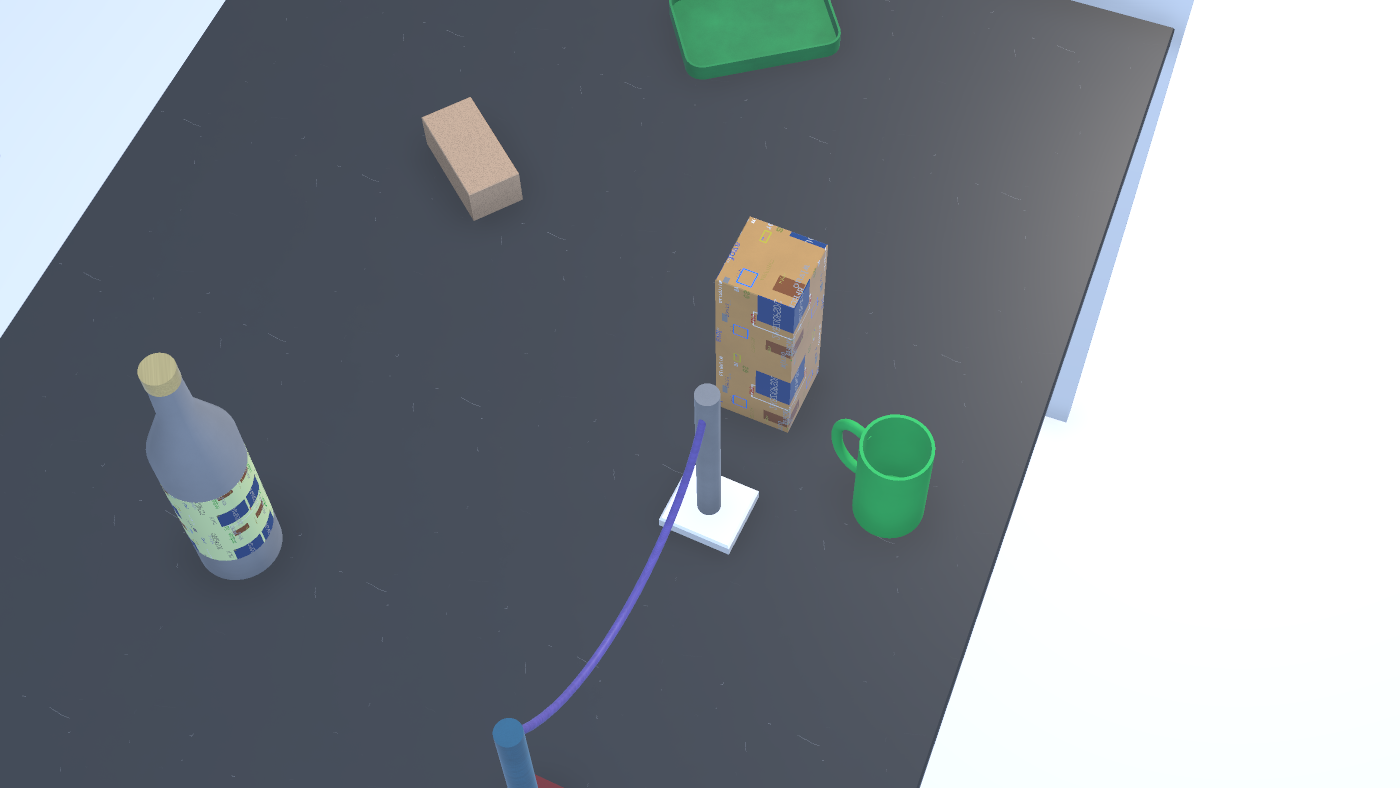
1. What is the depth value of the box at [769, 322] (m)? Answer in a sentence.
Seen from the camera, the box at [769, 322] lies at a depth of 1.67 meters.
2. Let me know the depth of the bottle at [208, 476]. Give it in m. Answer in a sentence.
The depth of the bottle at [208, 476] is 1.59 meters.
3. For the log: distance between the mug at [892, 457] and the box at [769, 322] (m)? Reply in plain English.
Straight-line distance, the mug at [892, 457] to the box at [769, 322]: 0.19 meters.
